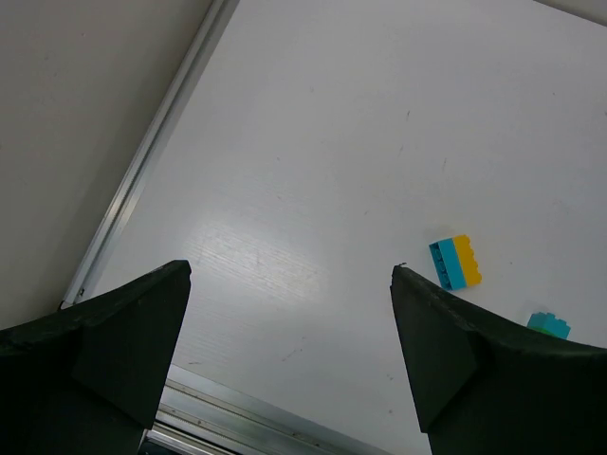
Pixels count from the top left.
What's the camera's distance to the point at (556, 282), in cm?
Estimated at 49 cm.
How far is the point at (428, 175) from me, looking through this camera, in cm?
Somewhere near 52 cm.
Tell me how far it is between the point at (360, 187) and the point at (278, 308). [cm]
Just about 20 cm.
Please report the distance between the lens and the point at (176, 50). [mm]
I'd say 572 mm.
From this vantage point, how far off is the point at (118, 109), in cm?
That's 49 cm.
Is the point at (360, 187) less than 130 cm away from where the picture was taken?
yes
